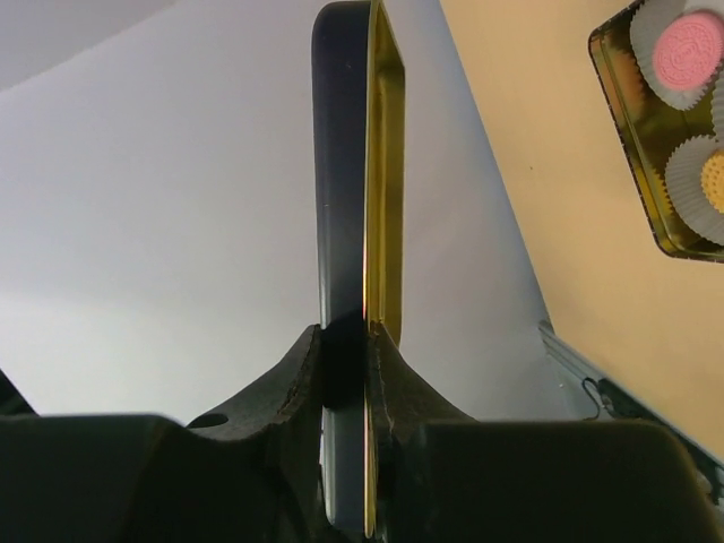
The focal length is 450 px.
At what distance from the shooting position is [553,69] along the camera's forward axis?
459 mm

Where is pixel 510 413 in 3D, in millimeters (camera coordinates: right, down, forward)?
(295, 279, 894)

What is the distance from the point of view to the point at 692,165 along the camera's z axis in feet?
1.002

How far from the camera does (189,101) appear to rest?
2.235 feet

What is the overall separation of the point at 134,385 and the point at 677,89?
0.865 metres

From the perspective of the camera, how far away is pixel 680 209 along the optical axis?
1.046ft

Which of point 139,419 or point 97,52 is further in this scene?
point 97,52

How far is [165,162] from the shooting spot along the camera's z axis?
2.298ft

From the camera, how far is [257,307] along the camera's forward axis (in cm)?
78.0

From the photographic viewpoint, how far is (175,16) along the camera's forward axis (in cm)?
65.0

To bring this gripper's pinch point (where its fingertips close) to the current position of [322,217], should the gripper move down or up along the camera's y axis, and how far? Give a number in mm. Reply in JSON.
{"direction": "up", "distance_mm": 35}

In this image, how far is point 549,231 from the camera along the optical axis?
0.639 meters

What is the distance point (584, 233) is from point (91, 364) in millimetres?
816

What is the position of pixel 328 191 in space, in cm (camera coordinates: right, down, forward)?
(-0.9, -2.2, 11.9)

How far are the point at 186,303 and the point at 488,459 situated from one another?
0.800m

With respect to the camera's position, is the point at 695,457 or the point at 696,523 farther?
the point at 695,457

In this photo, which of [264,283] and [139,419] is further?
[264,283]

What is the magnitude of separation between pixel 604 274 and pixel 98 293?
0.768 meters

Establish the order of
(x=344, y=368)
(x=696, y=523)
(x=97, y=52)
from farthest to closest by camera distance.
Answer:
(x=97, y=52)
(x=344, y=368)
(x=696, y=523)

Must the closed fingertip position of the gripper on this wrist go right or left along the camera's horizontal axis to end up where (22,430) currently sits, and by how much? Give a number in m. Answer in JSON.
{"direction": "left", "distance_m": 0.021}

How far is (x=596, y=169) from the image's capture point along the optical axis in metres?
0.461

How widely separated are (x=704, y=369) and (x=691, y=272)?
113 mm

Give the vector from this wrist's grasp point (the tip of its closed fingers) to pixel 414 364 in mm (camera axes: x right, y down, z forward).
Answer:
(100, 150, 693)

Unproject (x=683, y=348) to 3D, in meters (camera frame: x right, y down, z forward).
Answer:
(0.324, 0.075, 0.447)

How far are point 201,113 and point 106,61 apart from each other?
0.151m

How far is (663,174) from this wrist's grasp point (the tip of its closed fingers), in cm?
29.0

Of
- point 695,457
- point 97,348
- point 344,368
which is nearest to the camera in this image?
point 344,368
